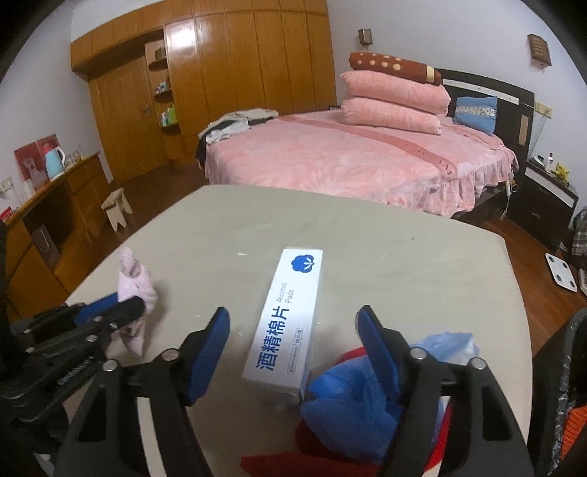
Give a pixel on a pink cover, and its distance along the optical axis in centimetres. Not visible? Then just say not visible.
(349,158), 64.8 centimeters

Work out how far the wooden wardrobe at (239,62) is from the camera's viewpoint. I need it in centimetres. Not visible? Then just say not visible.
208.4 centimeters

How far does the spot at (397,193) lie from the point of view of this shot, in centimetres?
55.7 centimeters

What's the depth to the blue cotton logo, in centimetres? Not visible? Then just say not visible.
15.7 centimeters

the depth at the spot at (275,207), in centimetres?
33.8 centimeters

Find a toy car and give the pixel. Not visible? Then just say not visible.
not visible

